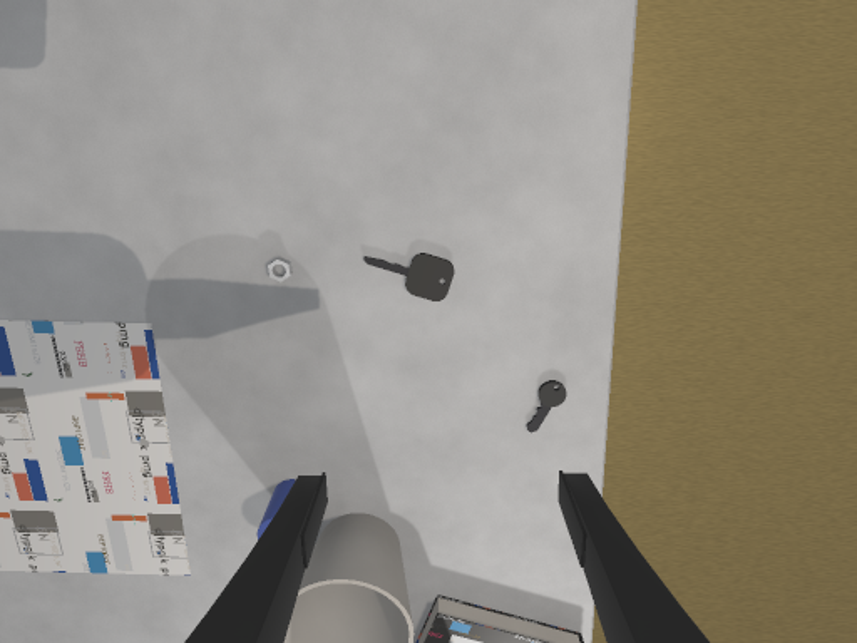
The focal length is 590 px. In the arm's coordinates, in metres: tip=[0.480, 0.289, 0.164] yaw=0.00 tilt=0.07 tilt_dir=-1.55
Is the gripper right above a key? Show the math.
Key: at (420, 275)
Where the gripper would land: (438, 264)
Error right in the image ≈ -0.011 m
Error up in the image ≈ -0.007 m
Image right, in the arm's axes = (cos(yaw), sin(yaw)) = (cos(0.00), sin(0.00)) = (1.000, 0.000)
Image up, in the arm's axes = (-sin(yaw), cos(yaw)) = (0.000, 1.000)
Move = error right × image right + error up × image up = -0.011 × (1.000, 0.000) + (-0.007) × (0.000, 1.000) = (-0.011, -0.007) m
Target = tip + move = (0.480, 0.289) + (-0.011, -0.007) = (0.469, 0.282) m
Distance to move = √((-0.011)² + (-0.007)²) = 0.013 m
Lined up (within 0.02 m)? 0.013 < 0.02, so yes
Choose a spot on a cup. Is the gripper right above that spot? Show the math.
Cup: at (354, 606)
Where the gripper would land: (438, 264)
Error right in the image ≈ -0.066 m
Error up in the image ≈ -0.252 m
Image right, in the arm's axes = (cos(yaw), sin(yaw)) = (cos(0.00), sin(0.00)) = (1.000, 0.000)
Image up, in the arm's axes = (-sin(yaw), cos(yaw)) = (0.000, 1.000)
Move = error right × image right + error up × image up = -0.066 × (1.000, 0.000) + (-0.252) × (0.000, 1.000) = (-0.066, -0.252) m
Target = tip + move = (0.480, 0.289) + (-0.066, -0.252) = (0.414, 0.037) m
Distance to move = √((-0.066)² + (-0.252)²) = 0.260 m
Lined up (within 0.02 m)? 0.260 ≥ 0.02, so no
